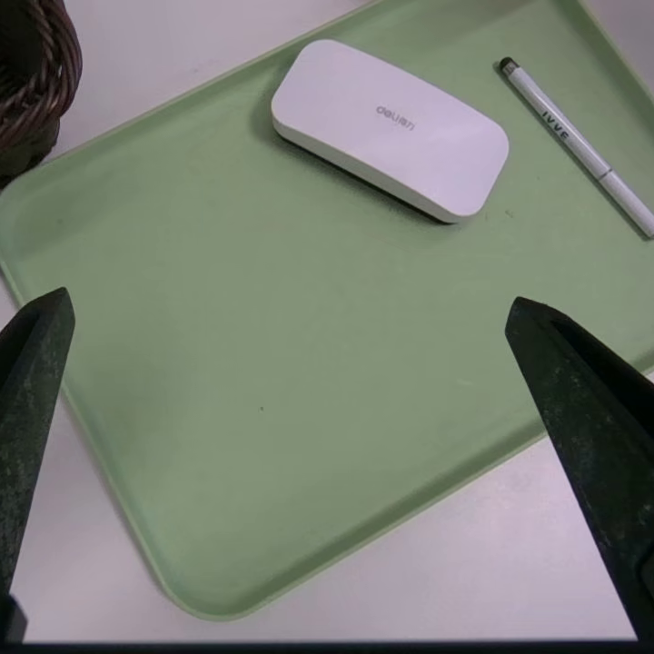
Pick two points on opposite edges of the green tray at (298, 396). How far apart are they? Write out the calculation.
True size ≈ 38.4 cm
Edges: (82, 425), (647, 93)
Apparent size = √((647 - 82)² + (425 - 93)²) = 655 px
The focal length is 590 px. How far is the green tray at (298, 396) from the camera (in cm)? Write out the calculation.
Distance = focal length × true size / apparent size = 590 × 38.4 / 655 = 34.6 cm
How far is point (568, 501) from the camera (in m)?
0.31
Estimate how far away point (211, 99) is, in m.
0.35
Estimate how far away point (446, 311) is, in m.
0.33
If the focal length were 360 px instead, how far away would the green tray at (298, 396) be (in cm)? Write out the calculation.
Distance = focal length × true size / apparent size = 360 × 38.4 / 655 = 21.1 cm
